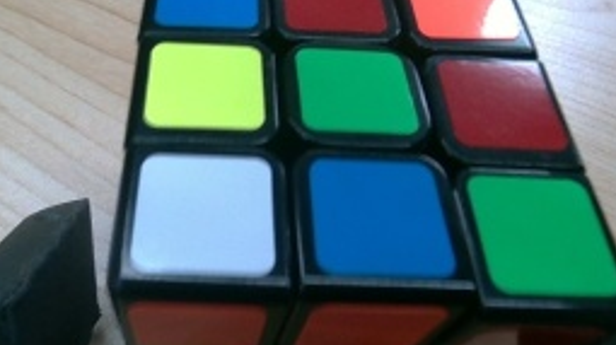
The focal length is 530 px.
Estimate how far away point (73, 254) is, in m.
0.08
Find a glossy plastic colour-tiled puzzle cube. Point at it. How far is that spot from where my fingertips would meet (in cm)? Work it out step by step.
Where the fingertips would meet: pixel (274, 230), depth ≈ 11.2 cm
Glossy plastic colour-tiled puzzle cube: pixel (363, 254), depth ≈ 5.1 cm
Forward = object depth − fingertip depth = 5.1 − 11.2 = -6.1 cm
Right of the fingertips ≈ 0.4 cm
Down from the fingertips ≈ -0.1 cm
Total distance = √(forward² + right² + down²) = √((-6.1)² + 0.4² + (-0.1)²) = 6.1 cm
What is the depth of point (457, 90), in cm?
6.3
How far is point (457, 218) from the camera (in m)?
0.05
